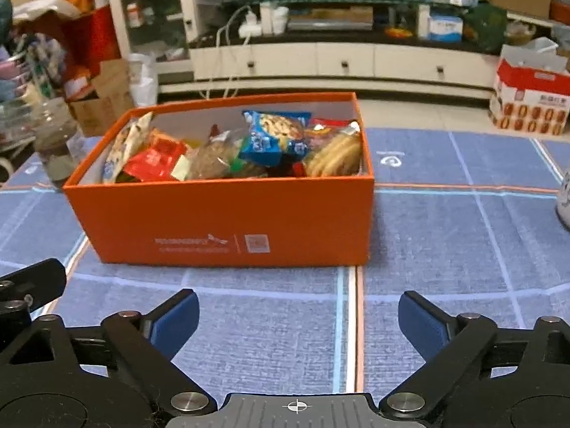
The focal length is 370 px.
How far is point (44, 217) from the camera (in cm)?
41.9
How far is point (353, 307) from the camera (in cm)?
29.9
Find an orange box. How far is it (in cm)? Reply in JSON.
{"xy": [262, 221], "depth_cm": 29.7}
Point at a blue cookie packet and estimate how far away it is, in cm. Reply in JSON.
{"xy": [276, 134], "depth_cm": 31.8}
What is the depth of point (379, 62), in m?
1.374
